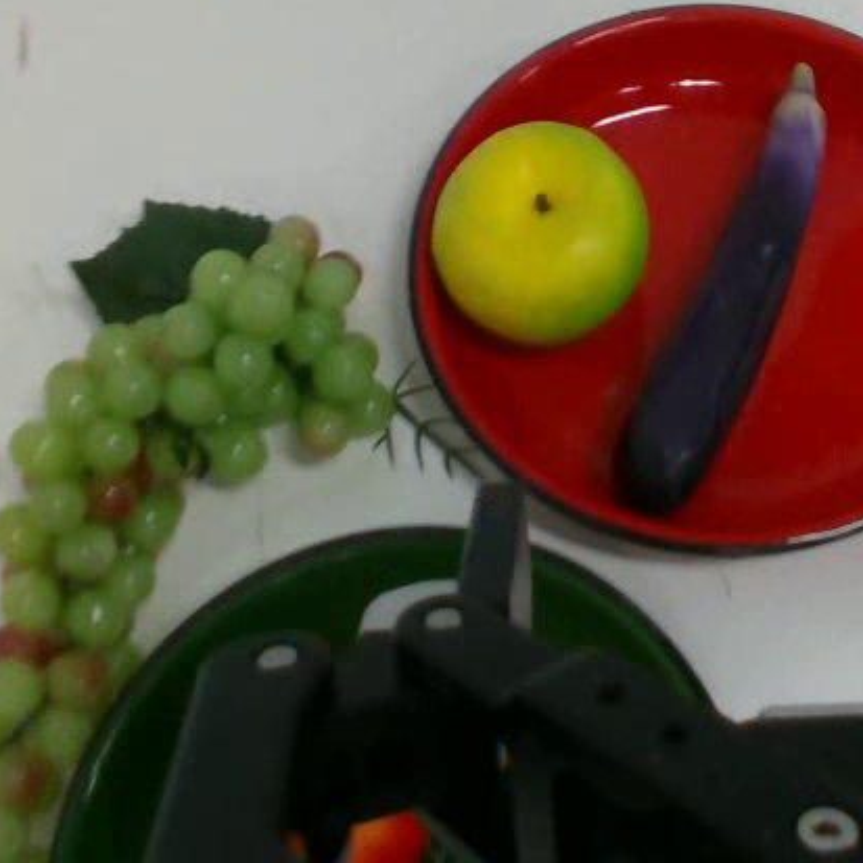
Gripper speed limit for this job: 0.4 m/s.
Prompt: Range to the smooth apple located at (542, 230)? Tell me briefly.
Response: I'd say 45.8cm.

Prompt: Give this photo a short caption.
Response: Robot gripper above toy produce and dishes

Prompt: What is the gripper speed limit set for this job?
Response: 0.4 m/s

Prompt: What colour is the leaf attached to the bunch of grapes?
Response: The leaf is dark green.

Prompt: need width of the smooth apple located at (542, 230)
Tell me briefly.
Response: It measures about 8.3cm.

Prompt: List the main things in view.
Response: Grapes, apple, eggplant, two round dishes, gripper

